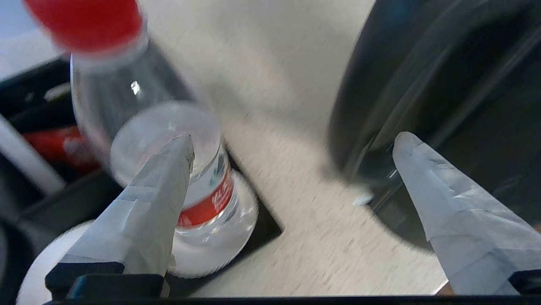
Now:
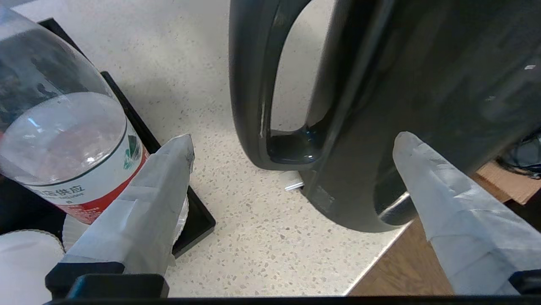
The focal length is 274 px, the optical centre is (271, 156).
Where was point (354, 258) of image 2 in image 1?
[422, 279]
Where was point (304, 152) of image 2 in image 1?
[386, 170]
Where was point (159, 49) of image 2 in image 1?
[223, 53]
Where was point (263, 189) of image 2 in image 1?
[327, 199]
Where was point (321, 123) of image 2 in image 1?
hidden
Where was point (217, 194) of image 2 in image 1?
[280, 201]
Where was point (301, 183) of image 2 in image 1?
[370, 198]
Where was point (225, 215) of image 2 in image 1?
[288, 223]
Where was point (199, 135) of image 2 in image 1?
[263, 140]
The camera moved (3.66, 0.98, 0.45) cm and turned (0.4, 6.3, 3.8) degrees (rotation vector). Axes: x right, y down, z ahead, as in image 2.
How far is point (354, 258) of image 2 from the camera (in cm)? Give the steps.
Same point in image 1: (422, 279)
Lens distortion: small
With the camera's turn undone = (422, 279) rotated by (-0.4, -6.3, -3.8) degrees = (393, 266)
Parallax in x = 393 - 354 = 39 px
Pixels from centre = 393 - 271 = 122 px
Depth = (focal length * move right - pixels from centre * move ahead) / parallax = (274 * 3.66 - 122 * 0.45) / 39 = (1002.84 - 54.9) / 39 = 947.94 / 39 = 24.3 cm
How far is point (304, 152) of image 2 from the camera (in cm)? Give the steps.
Same point in image 1: (386, 170)
Lens distortion: small
With the camera's turn undone = (386, 170) rotated by (-0.4, -6.3, -3.8) degrees = (353, 165)
Parallax in x = 353 - 304 = 49 px
Pixels from centre = 353 - 271 = 82 px
Depth = (focal length * move right - pixels from centre * move ahead) / parallax = (274 * 3.66 - 82 * 0.45) / 49 = (1002.84 - 36.9) / 49 = 965.94 / 49 = 19.7 cm
